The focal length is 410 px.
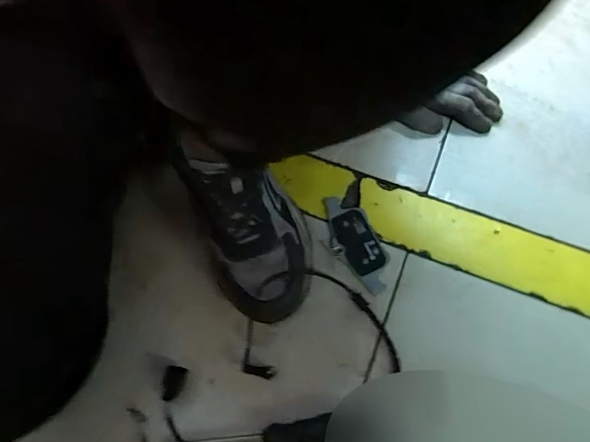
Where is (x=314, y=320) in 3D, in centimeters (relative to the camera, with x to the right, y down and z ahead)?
(2.1, 10.4, 42.5)

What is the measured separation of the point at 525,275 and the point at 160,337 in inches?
15.70

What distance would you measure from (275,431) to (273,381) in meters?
0.045

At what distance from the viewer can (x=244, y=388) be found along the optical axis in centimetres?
40.8

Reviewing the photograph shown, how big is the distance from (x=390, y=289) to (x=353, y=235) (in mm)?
72

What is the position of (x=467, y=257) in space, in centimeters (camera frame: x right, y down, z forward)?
(19.4, 4.1, 44.7)

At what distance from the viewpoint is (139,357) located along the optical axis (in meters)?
0.427

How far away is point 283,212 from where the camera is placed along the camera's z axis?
0.437 meters

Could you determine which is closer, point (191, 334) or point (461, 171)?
point (191, 334)

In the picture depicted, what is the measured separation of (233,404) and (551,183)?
437mm

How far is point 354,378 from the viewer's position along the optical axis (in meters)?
0.401

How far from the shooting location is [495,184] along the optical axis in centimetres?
47.5

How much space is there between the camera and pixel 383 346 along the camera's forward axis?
1.347ft

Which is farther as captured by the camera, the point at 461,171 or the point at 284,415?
the point at 461,171

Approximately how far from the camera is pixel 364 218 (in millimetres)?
454

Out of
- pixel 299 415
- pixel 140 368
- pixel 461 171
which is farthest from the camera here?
pixel 461 171

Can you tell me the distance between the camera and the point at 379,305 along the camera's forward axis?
0.428 meters

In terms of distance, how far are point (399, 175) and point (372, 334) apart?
0.641ft

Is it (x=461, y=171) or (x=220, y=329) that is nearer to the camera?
(x=220, y=329)

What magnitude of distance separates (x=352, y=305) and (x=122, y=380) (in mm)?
244

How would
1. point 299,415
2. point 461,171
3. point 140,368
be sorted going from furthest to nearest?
point 461,171
point 140,368
point 299,415

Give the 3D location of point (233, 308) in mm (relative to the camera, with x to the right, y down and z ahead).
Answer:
(-66, 94, 442)

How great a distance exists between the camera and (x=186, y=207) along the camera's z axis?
466mm
